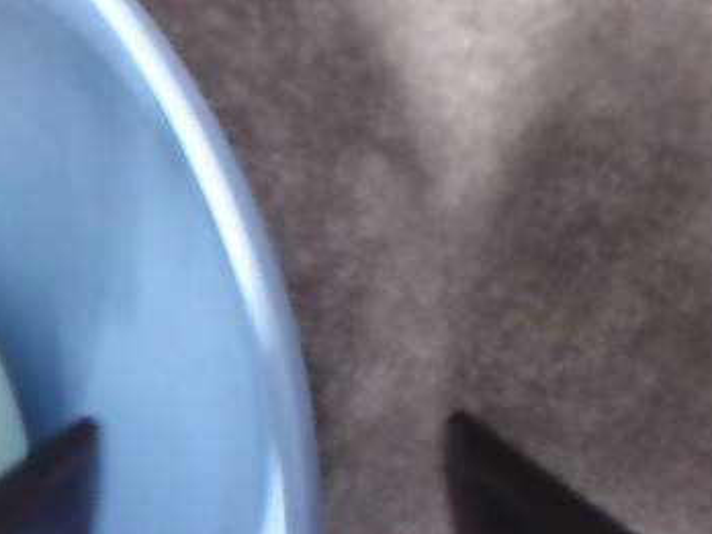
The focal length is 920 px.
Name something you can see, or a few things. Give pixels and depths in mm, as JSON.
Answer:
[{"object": "plate", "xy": [5, 144], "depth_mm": 149}]

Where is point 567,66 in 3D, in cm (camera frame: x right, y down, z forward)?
(2.5, -2.4, 11.1)

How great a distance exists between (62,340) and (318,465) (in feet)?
0.162

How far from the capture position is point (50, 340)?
15.1cm

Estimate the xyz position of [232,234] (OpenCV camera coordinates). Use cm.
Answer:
(-1.6, -0.4, 11.6)

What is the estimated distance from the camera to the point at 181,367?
138mm

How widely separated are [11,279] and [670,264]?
4.06 inches

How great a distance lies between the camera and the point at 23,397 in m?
0.154

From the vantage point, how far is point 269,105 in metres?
0.128

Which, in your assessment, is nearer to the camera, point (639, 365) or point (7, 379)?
point (639, 365)

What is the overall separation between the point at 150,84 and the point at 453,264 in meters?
0.047

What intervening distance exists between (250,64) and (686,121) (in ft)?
0.187

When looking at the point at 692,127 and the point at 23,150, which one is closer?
the point at 692,127

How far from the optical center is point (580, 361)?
11.8 centimetres

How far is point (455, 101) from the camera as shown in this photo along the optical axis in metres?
0.117

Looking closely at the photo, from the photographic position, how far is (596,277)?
0.115 meters

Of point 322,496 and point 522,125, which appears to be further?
point 322,496

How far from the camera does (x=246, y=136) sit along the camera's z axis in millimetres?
130
